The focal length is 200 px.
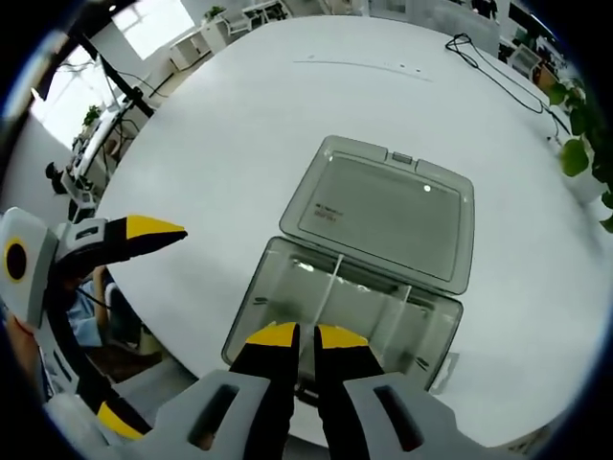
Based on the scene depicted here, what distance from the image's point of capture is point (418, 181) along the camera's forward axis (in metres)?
0.168

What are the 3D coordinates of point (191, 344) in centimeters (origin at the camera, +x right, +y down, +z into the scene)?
(-13.7, 13.0, 18.4)

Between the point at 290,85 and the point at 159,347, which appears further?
the point at 290,85

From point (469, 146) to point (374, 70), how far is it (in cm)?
22.1

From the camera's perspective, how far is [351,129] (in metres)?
0.228

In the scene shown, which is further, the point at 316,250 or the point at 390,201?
the point at 390,201

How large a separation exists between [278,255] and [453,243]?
0.495 feet

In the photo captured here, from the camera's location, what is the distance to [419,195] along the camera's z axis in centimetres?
16.4

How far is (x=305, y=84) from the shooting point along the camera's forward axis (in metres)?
0.280

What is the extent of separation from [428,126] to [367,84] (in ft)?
0.419

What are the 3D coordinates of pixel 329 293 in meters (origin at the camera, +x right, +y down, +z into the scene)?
(0.020, 0.053, 0.175)

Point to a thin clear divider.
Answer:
(331, 281)

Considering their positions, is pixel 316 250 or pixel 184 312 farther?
pixel 184 312

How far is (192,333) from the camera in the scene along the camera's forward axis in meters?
0.189

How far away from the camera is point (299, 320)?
0.565 ft

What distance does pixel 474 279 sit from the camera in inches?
5.81

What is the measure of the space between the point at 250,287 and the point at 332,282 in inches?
2.88

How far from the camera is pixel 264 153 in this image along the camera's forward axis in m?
0.242
